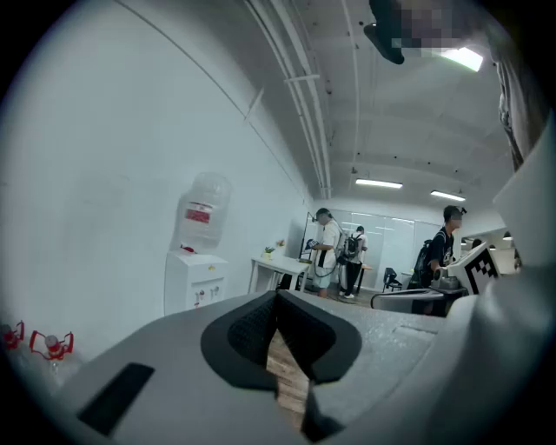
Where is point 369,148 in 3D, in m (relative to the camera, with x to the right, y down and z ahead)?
(2.569, -2.063, 2.878)

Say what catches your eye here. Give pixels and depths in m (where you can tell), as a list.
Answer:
- white wall [105,174]
- bottle [202,214]: 0.686 m

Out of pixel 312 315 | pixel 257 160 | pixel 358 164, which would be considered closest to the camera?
pixel 312 315

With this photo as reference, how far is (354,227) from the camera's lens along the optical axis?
13.223 ft

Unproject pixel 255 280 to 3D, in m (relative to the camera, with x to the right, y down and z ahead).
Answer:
(-0.269, 0.747, 1.598)

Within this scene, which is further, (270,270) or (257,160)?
(270,270)

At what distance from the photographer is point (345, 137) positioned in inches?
110.50

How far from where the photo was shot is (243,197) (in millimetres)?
1332

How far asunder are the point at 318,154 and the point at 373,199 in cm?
305.1

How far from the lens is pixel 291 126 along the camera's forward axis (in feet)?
7.02

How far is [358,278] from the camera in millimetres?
3216

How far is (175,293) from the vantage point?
1.959 feet

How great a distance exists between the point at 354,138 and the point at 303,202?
7.092 ft

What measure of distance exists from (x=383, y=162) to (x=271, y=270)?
4.21 m

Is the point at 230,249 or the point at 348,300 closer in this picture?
the point at 230,249

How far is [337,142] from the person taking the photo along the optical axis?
306.1 centimetres

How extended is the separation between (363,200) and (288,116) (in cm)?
368.1

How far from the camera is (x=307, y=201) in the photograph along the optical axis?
373.3 centimetres
